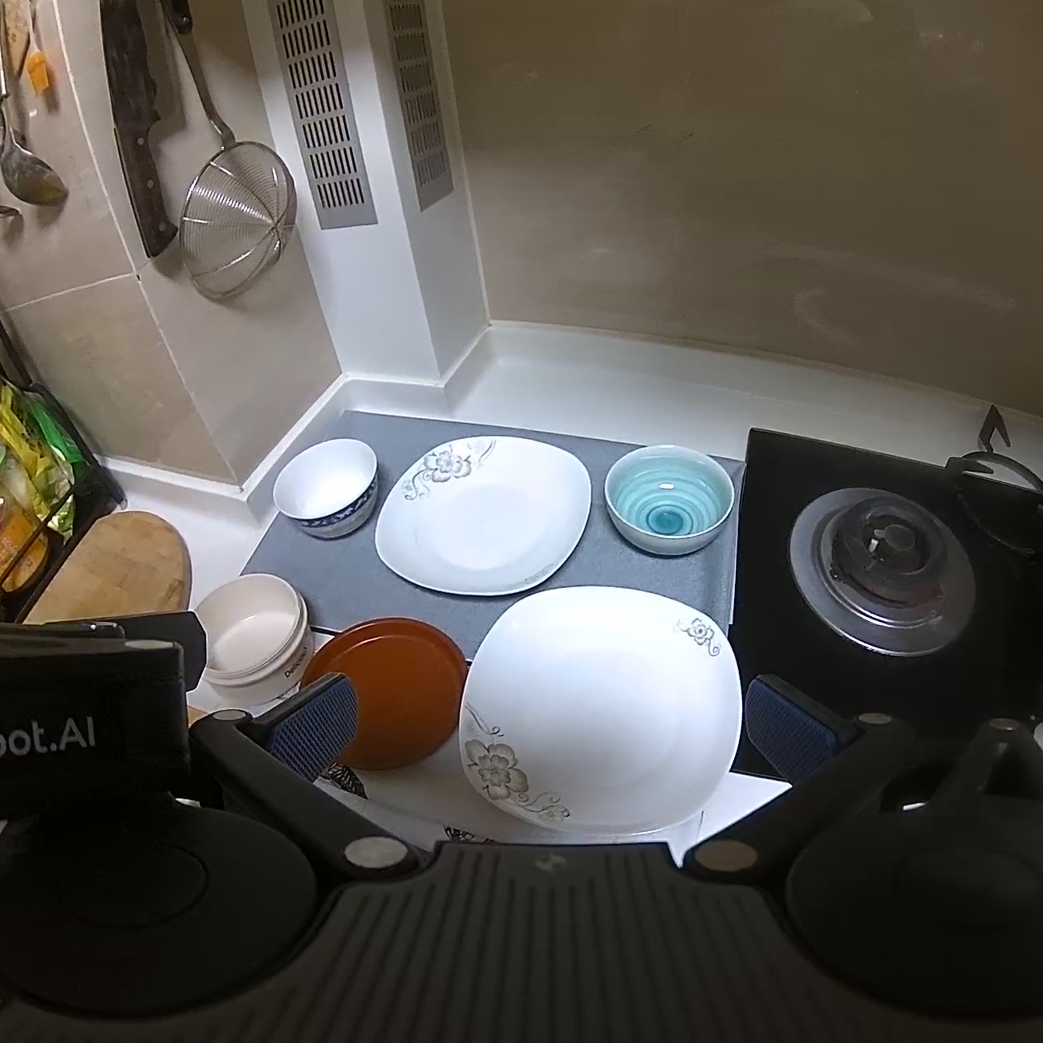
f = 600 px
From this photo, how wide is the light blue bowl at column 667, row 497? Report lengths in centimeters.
about 12.3 cm
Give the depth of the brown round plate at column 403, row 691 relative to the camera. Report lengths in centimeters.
about 47.6 cm
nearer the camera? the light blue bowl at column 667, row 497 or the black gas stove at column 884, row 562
the black gas stove
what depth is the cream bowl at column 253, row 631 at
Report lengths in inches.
about 20.8 in
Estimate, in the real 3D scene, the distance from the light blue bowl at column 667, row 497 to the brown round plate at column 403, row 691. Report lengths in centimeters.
about 31.5 cm
